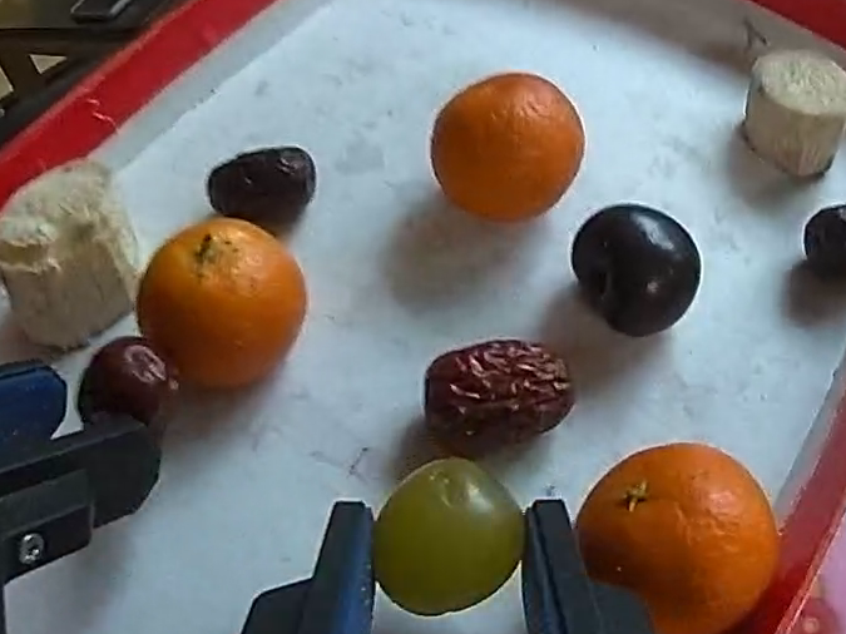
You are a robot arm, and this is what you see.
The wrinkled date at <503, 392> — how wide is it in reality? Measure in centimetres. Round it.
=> 2 cm
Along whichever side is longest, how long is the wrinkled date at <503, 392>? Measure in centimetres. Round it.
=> It measures roughly 3 cm.
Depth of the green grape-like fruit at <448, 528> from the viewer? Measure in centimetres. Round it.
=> Looks like 11 cm.
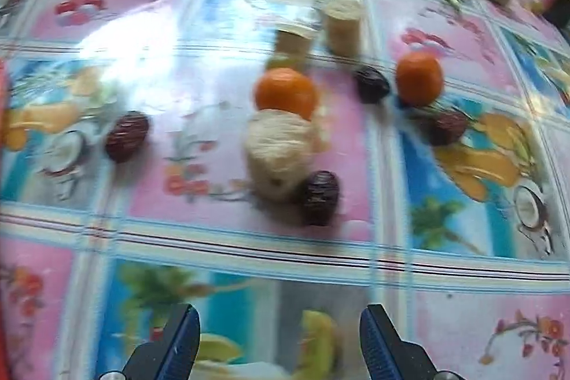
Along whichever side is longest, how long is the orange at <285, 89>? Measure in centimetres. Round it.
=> It measures roughly 3 cm.
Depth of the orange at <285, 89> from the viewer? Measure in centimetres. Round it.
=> Looks like 18 cm.
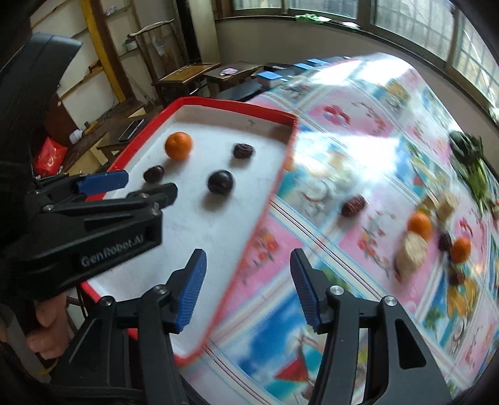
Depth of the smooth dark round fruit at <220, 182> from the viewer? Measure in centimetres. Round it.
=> Looks like 19 cm.
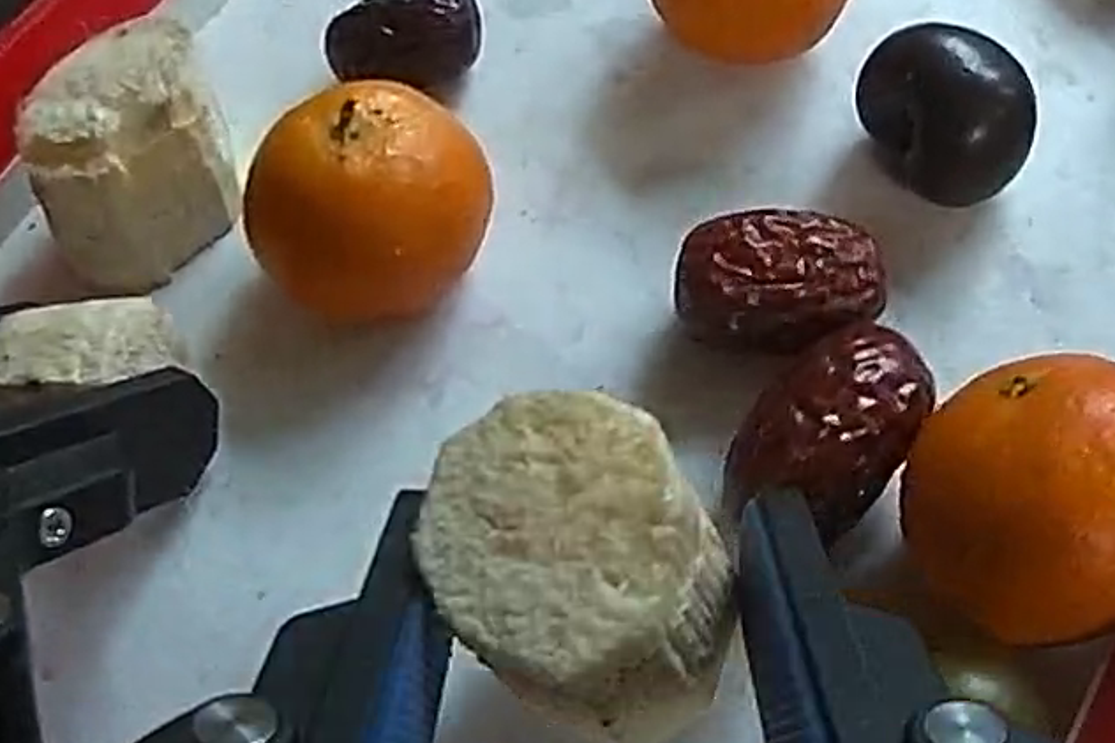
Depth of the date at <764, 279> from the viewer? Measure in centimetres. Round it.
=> Looks like 14 cm.
